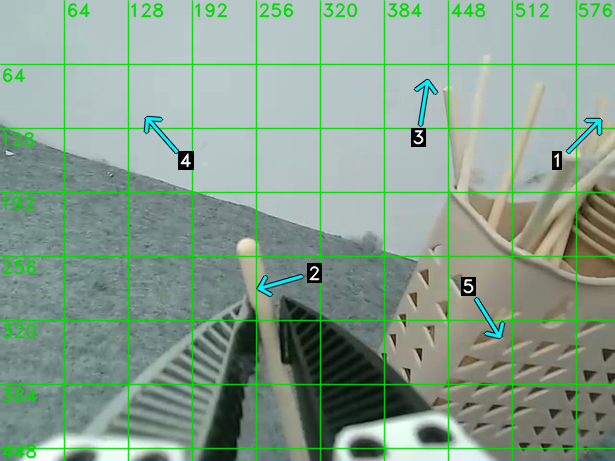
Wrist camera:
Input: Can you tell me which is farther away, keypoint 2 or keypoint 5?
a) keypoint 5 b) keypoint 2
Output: a
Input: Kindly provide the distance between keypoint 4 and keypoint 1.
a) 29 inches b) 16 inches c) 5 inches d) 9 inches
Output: b
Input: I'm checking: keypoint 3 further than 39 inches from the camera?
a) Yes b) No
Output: b
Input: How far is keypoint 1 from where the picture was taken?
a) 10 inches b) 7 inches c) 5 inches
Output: a
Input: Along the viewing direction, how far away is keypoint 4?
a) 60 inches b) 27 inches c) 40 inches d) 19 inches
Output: d
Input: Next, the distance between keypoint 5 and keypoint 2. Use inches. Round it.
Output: 5 inches
